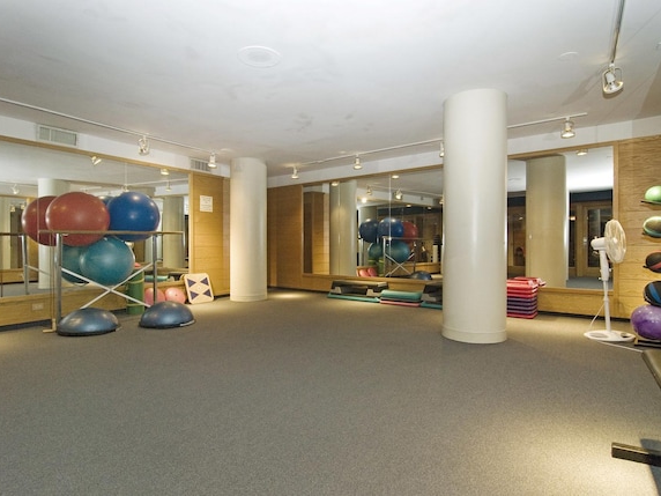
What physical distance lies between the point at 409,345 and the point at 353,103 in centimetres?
294

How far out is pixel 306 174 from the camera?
909 cm

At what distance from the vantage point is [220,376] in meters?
3.32

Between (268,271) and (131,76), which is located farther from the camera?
(268,271)

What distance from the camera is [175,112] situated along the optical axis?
5184 millimetres

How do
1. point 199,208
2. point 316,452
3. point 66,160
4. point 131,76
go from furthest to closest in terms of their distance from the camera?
point 199,208, point 66,160, point 131,76, point 316,452

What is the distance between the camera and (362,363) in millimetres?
3635

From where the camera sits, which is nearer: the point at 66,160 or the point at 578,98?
the point at 578,98

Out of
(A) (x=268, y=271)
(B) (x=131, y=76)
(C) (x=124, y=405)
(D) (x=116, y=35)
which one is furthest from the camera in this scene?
(A) (x=268, y=271)

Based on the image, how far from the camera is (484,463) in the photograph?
1986 mm

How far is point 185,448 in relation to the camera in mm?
2146

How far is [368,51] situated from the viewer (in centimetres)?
359

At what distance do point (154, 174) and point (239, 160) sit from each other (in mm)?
1628

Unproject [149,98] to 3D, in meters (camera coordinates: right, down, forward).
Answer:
(-2.11, -1.74, 4.69)

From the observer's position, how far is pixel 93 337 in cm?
480

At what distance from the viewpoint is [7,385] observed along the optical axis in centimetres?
314

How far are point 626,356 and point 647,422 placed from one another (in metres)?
1.65

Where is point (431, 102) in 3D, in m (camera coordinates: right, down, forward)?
(1.23, -1.77, 4.83)

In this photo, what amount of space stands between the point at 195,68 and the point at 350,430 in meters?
3.54

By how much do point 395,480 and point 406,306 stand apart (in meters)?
5.04

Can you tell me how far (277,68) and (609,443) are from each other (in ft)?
12.8

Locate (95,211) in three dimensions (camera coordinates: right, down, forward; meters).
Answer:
(-3.01, -0.47, 5.17)

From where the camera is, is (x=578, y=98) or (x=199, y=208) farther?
(x=199, y=208)
